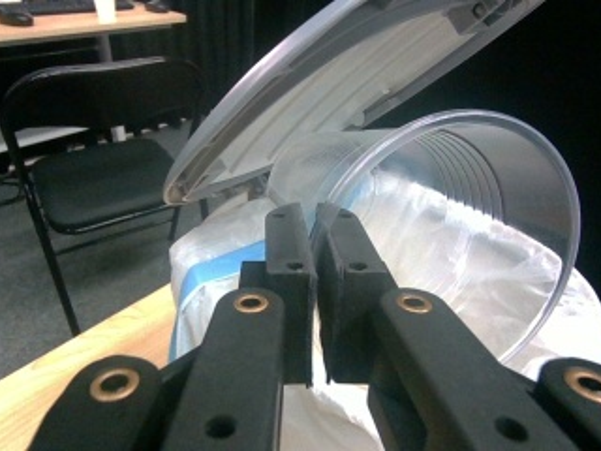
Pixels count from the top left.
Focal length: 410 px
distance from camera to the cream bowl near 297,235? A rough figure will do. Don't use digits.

not in frame

Estimate the camera's range to point 558,96. A rough figure will do. Don't use digits.

one thousand one hundred twenty millimetres

How far into the scene is point 27,404, counting from the camera? A rough figure will do. Don't use digits.

three hundred seventy-six millimetres

In this picture, how far from the camera is the black folding chair near 98,160? A rough figure will do. Don't use digits.

one thousand one hundred eighteen millimetres

